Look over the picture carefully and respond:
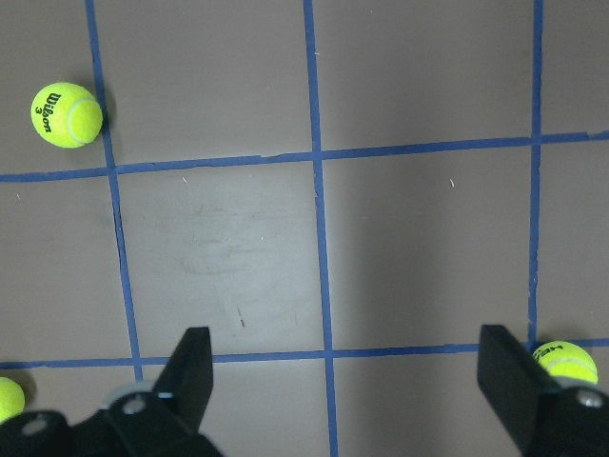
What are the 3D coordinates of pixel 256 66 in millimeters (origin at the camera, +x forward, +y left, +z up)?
(493, 57, 183)

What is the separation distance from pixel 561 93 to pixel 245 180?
36.3cm

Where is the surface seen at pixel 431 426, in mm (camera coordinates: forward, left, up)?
(529, -149, -235)

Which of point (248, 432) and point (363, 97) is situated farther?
point (248, 432)

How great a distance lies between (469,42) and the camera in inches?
18.87

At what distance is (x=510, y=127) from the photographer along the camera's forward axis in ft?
1.597

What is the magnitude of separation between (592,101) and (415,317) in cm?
30.7

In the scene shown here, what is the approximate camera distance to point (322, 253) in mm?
514

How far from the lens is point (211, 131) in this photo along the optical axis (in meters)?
0.505

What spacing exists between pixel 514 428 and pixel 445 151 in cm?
41.5

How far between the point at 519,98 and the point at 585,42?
91 mm

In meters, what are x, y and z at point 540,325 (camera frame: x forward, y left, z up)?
(0.507, -0.268, -0.109)

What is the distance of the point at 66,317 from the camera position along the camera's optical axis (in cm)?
54.3

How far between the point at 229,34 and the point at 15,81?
258mm

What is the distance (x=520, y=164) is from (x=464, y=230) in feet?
0.312

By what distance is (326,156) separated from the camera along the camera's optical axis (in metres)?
0.500

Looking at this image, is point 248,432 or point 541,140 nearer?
point 541,140

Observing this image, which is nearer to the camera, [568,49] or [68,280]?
[568,49]

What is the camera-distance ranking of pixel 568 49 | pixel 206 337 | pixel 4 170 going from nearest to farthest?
1. pixel 206 337
2. pixel 568 49
3. pixel 4 170

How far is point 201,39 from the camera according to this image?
0.493 meters

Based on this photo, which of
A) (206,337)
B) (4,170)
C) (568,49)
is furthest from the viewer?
(4,170)

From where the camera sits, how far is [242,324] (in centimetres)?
53.0

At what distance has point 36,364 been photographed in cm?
55.1
